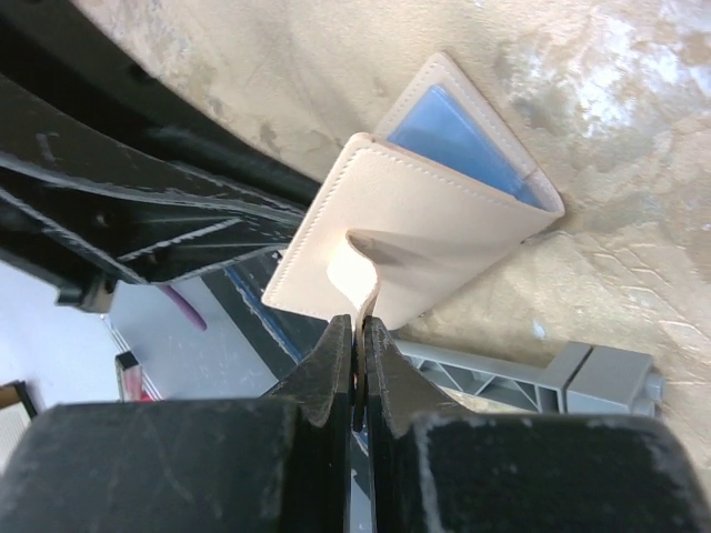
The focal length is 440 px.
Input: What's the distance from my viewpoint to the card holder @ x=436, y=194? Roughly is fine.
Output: approximately 6 in
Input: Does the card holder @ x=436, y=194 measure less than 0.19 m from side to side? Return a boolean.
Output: true
